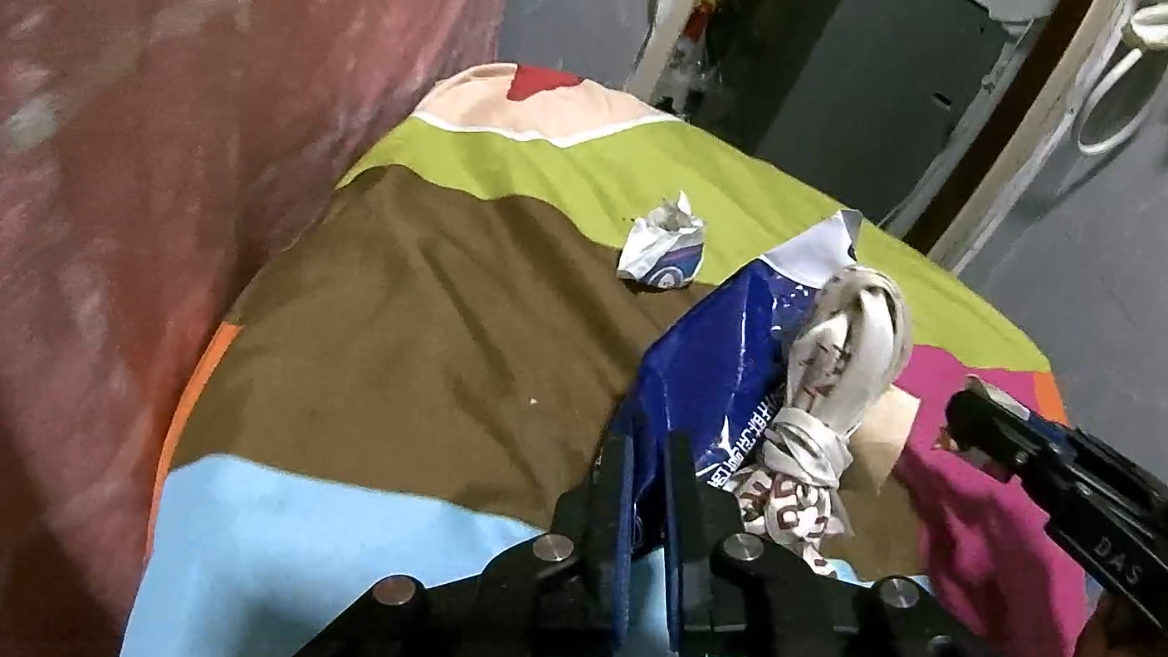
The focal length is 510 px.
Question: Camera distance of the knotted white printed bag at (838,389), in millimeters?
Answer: 124

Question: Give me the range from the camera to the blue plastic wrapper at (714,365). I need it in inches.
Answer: 5.3

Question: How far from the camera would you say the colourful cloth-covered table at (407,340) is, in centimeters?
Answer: 14.7

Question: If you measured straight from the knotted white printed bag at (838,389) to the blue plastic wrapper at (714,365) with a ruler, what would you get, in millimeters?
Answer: 34

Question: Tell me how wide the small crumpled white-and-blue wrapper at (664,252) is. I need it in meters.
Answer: 0.034

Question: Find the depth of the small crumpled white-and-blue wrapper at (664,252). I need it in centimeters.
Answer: 21.3

